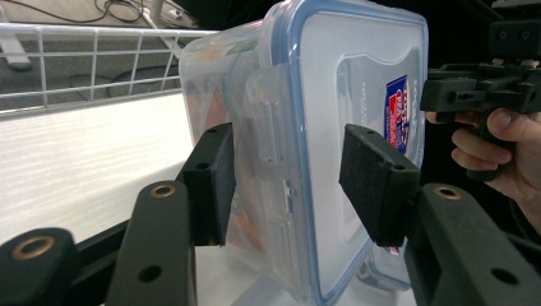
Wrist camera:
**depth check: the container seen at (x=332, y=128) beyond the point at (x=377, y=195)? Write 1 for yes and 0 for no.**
1

